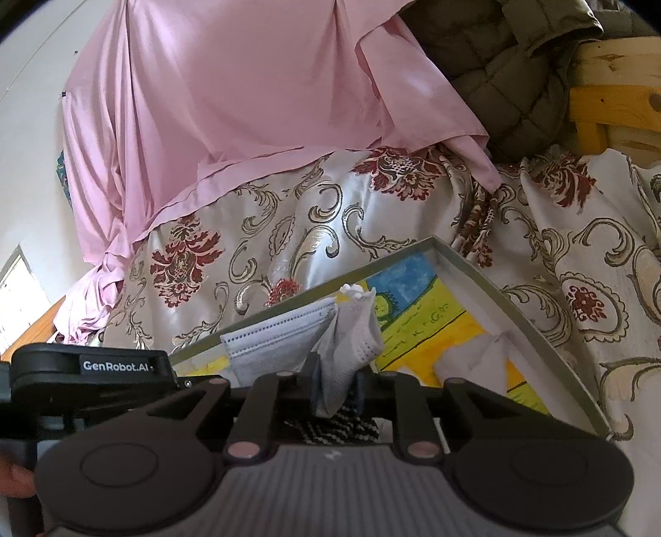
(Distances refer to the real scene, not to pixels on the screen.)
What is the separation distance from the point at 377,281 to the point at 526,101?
0.366 metres

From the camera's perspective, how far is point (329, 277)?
0.336 meters

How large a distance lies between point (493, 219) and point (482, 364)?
0.237 meters

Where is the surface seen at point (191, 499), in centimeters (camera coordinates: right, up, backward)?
(-2.4, -3.6, -3.9)

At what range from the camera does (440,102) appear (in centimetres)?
39.1

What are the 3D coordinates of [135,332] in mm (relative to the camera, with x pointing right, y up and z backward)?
(-291, -65, -378)

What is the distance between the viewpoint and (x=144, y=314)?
40.1 cm

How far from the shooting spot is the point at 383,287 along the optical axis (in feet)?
0.998

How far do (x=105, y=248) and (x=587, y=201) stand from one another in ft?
3.705

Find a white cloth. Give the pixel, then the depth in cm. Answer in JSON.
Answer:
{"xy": [475, 364], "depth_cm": 19.6}

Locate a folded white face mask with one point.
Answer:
(351, 343)

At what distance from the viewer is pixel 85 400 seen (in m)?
0.099

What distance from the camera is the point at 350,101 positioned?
0.642 meters

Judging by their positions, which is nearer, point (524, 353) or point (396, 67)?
point (524, 353)

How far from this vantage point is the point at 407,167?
1.305ft

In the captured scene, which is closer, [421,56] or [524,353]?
[524,353]

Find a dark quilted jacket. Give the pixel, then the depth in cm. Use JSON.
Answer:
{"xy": [496, 62], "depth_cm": 33.1}

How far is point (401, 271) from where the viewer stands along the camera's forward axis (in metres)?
0.306

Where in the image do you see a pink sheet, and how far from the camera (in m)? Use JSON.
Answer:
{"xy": [248, 103], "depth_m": 0.647}

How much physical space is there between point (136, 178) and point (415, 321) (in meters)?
0.811

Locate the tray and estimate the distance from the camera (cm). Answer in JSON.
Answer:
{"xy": [517, 314], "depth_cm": 19.8}

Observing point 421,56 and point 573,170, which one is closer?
point 573,170
